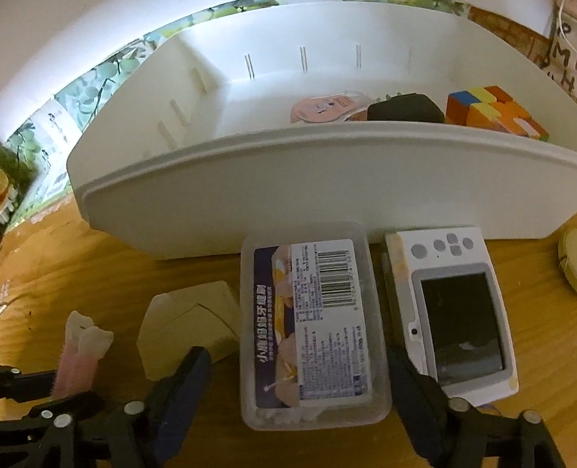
Query: In this picture, how far from the camera is point (243,340)? Roughly is fine. Tell me briefly.
Result: Somewhere near 0.10 m.
Query: how far away is point (203,445) from the camera in this shot
Roughly is fine. Tell me briefly.
Result: Around 0.11 m.
Query: How far is point (372,108) from me, looking through this camera? Roughly is fine. Tell me briefly.
Result: 0.19 m or so.
Query: distance point (321,396) and point (372,108)
Roughly is fine. Tell me briefly.
Result: About 0.19 m, straight-line.
Query: Compare point (93,243) with point (369,419): which one is closer to the camera? Tell me briefly.
Result: Point (369,419) is closer.
Query: How far away from the viewer does point (397,111) sit? Roughly is fine. Tell me briefly.
Result: I'd estimate 0.18 m.
Query: 0.16 m — is point (321,396) closer than that to the camera?
Result: yes
